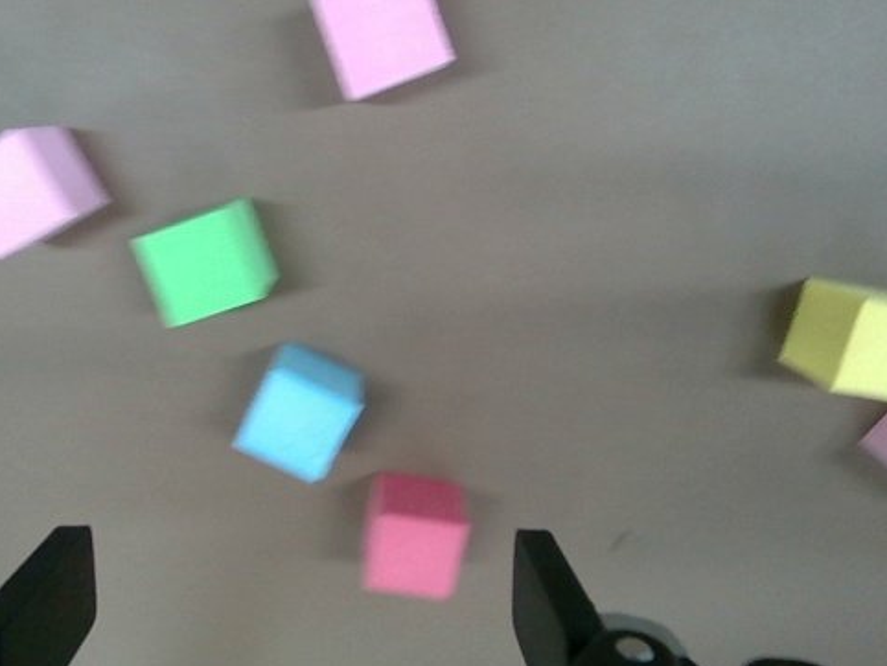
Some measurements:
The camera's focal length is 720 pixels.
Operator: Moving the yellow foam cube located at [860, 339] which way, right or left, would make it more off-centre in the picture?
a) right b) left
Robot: a
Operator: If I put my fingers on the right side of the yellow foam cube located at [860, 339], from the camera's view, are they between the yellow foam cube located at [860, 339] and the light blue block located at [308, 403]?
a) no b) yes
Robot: a
